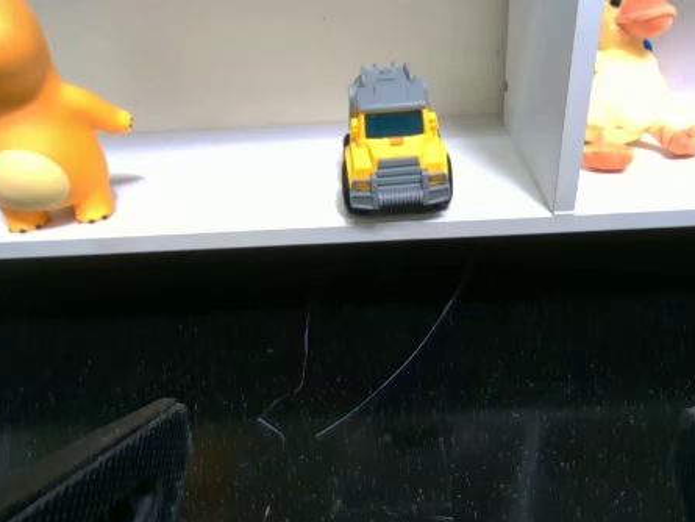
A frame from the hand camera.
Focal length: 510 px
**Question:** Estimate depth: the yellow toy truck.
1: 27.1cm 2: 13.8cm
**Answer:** 1

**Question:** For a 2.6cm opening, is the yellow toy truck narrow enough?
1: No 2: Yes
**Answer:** 1

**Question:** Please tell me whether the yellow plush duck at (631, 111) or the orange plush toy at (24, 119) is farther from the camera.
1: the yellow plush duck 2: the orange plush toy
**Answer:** 1

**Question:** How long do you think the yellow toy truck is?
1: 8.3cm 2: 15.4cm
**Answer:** 1

